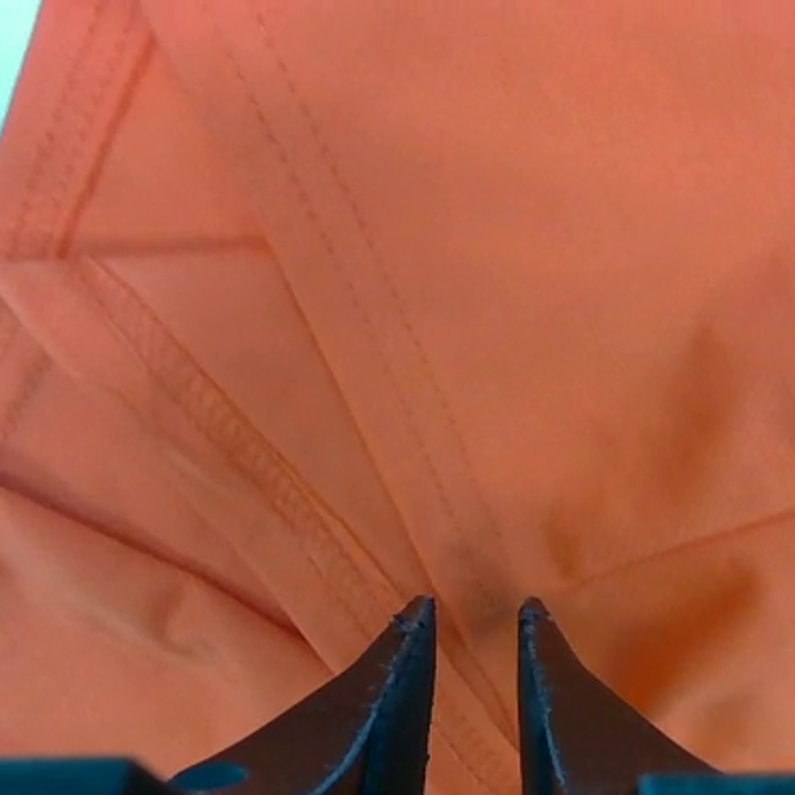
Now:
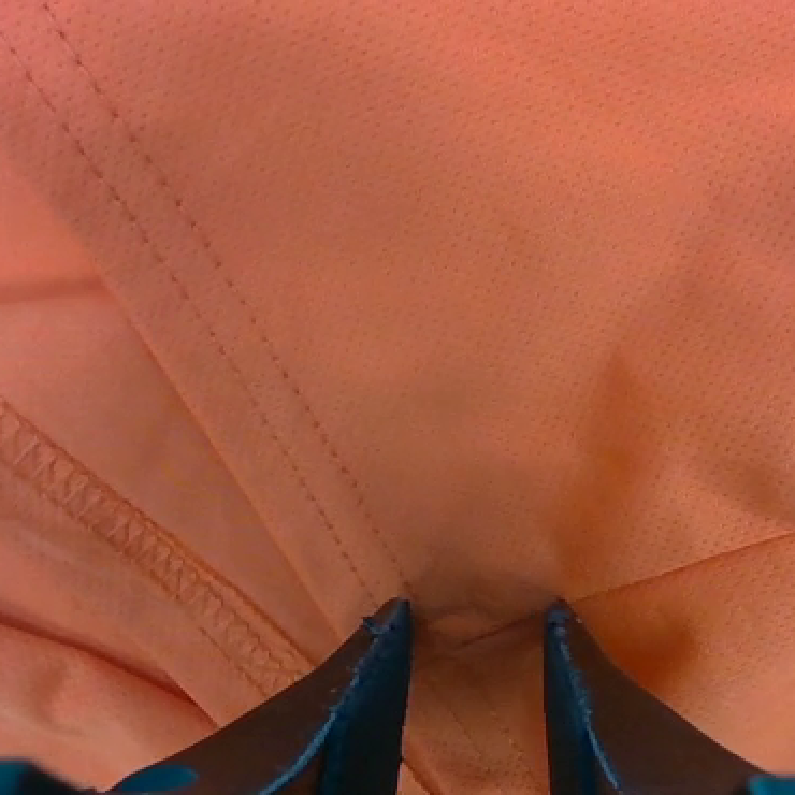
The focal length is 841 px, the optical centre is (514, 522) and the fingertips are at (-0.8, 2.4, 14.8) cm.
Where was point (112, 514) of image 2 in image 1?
[245, 443]
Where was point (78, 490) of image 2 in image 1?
[219, 418]
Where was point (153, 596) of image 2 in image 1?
[271, 523]
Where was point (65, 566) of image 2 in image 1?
[199, 487]
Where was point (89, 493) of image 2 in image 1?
[228, 421]
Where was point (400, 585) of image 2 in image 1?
[492, 530]
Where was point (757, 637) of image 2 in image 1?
out of view
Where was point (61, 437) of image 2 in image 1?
[211, 368]
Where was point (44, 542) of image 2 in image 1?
[184, 463]
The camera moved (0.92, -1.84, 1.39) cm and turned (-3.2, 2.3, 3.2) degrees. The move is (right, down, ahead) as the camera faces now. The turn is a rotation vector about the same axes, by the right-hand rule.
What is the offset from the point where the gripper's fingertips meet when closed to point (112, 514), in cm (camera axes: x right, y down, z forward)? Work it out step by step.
Match in image 1: (245, 443)
Lens distortion: small
With the camera's turn undone = (245, 443) rotated by (3.2, -2.3, -3.2) degrees = (200, 410)
Parallax in y = 410 − 514 = -104 px
Pixels from centre = 410 − 522 = -112 px
Depth = (focal length × move down − pixels from centre × move ahead) ÷ parallax = (841 × (-1.84) − (-112) × 1.39) ÷ (-104) = (-1547.44 − (-155.68)) ÷ (-104) = -1391.76 ÷ (-104) = 13.4 cm
Right of the camera = (x − centre x) × depth ÷ focal length = (112 − 514) × 13.4 ÷ 841 = -6.4 cm
Down from the camera = (y − centre y) × depth ÷ focal length = (514 − 522) × 13.4 ÷ 841 = -0.1 cm
From the fingertips = (right, down, depth) − fingertips = (-6.4, -0.1, 13.4) − (-0.8, 2.4, 14.8) = (-5.6, -2.5, -1.4) cm
Between the fingers? no
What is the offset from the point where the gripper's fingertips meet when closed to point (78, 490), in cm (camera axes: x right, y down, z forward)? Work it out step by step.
Match in image 1: (219, 418)
Lens distortion: small
With the camera's turn undone = (219, 418) rotated by (3.2, -2.3, -3.2) degrees = (171, 386)
Parallax in y = 386 − 490 = -104 px
Pixels from centre = 386 − 522 = -136 px
Depth = (focal length × move down − pixels from centre × move ahead) ÷ parallax = (841 × (-1.84) − (-136) × 1.39) ÷ (-104) = (-1547.44 − (-189.04)) ÷ (-104) = -1358.4 ÷ (-104) = 13.1 cm
Right of the camera = (x − centre x) × depth ÷ focal length = (78 − 514) × 13.1 ÷ 841 = -6.8 cm
Down from the camera = (y − centre y) × depth ÷ focal length = (490 − 522) × 13.1 ÷ 841 = -0.5 cm
From the fingertips = (right, down, depth) − fingertips = (-6.8, -0.5, 13.1) − (-0.8, 2.4, 14.8) = (-6.0, -2.9, -1.7) cm
Between the fingers? no
